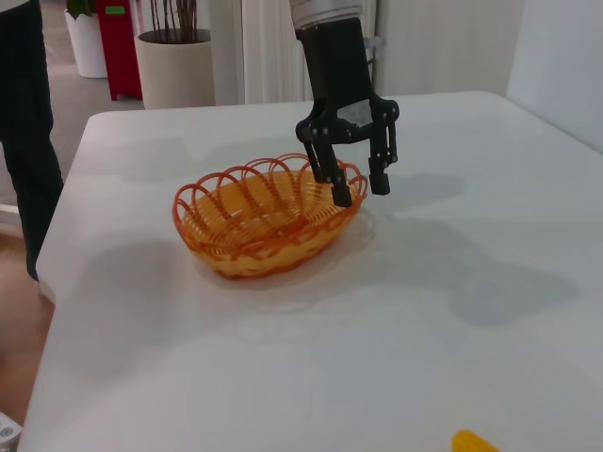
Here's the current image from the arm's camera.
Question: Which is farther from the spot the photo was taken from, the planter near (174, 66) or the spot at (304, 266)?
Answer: When the planter near (174, 66) and the spot at (304, 266) are compared by camera distance, the farther is the planter near (174, 66).

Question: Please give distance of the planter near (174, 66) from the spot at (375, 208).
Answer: Measured point to point, the planter near (174, 66) and the spot at (375, 208) are 68.4 in apart.

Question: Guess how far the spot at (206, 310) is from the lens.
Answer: Seen from the camera, the spot at (206, 310) lies at a depth of 15.4 in.

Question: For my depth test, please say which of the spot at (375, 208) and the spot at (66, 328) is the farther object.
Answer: In terms of distance to the camera, between the spot at (375, 208) and the spot at (66, 328) the larger belongs to the spot at (375, 208).

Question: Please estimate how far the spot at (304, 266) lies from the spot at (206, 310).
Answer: The distance from the spot at (304, 266) to the spot at (206, 310) is 3.4 in.

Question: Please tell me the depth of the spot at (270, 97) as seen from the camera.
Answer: The camera sees the spot at (270, 97) at a depth of 62.0 in.

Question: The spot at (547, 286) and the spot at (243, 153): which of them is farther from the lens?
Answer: Ranking the spot at (547, 286) and the spot at (243, 153) by depth, the farther comes out as the spot at (243, 153).

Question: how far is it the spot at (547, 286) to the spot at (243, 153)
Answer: In the real scene, the spot at (547, 286) and the spot at (243, 153) are separated by 14.0 in, point to point.

